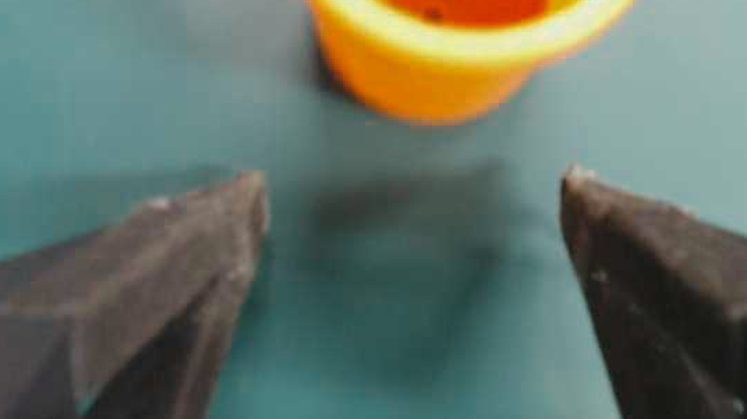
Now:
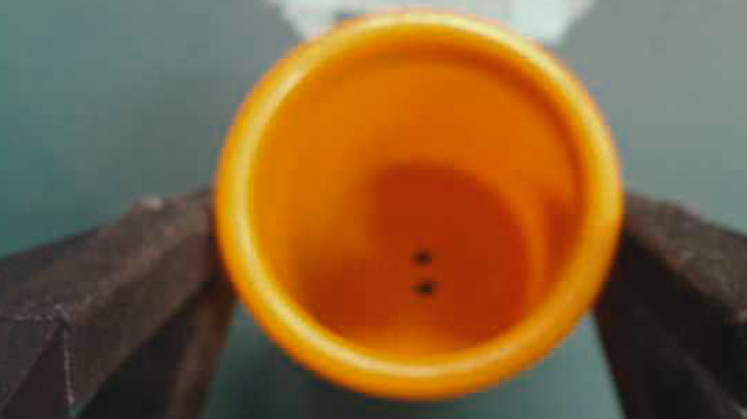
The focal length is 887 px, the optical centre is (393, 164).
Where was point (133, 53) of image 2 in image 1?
out of view
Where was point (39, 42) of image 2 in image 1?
out of view
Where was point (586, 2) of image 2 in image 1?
out of view
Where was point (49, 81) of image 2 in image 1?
out of view
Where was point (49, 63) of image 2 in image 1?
out of view
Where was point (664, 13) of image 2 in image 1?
out of view
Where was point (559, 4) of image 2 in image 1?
out of view
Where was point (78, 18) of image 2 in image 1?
out of view
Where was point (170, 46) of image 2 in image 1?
out of view
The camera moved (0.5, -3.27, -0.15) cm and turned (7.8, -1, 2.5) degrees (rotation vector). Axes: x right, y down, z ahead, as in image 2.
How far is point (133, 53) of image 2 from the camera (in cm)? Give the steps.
In image 1: out of view, so can't triangulate
Depth ~ 20.0 cm
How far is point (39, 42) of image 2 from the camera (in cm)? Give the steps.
In image 1: out of view, so can't triangulate
Depth ~ 20.0 cm
